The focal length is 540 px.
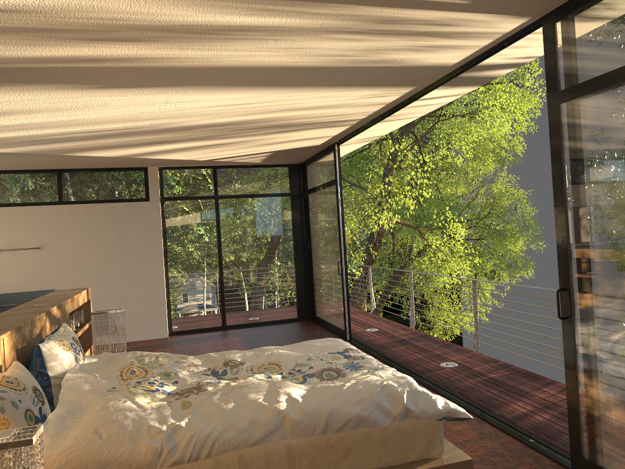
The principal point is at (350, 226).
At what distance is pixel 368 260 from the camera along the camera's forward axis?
12071mm

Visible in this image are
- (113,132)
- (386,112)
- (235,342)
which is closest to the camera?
(113,132)

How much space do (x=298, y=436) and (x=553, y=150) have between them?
77.4 inches

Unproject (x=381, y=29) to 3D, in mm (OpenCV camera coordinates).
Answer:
(151, -937, 2570)

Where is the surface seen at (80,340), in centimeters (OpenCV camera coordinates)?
(-264, 112, 528)

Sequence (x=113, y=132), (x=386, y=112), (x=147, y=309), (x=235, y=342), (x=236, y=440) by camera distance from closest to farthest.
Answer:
(x=236, y=440), (x=113, y=132), (x=386, y=112), (x=235, y=342), (x=147, y=309)

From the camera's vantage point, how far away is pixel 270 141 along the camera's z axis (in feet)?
17.9

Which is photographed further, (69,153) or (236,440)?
(69,153)

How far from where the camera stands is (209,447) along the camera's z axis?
228 centimetres

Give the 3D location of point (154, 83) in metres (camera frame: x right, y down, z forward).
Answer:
(-0.97, -0.70, 2.67)

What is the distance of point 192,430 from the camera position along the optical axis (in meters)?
2.32

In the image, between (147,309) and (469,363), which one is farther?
(147,309)

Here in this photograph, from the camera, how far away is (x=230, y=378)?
3120mm

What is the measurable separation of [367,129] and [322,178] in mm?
1456

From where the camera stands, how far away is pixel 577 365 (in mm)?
2856

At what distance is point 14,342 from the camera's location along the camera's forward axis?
2.82m

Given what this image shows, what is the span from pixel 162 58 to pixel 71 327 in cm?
322

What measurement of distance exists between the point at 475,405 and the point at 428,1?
9.71ft

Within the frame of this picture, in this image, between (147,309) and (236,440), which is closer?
(236,440)

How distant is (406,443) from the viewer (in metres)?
2.54

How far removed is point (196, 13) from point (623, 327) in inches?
90.3

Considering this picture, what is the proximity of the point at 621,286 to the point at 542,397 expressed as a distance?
6.32ft

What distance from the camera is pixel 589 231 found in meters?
2.71
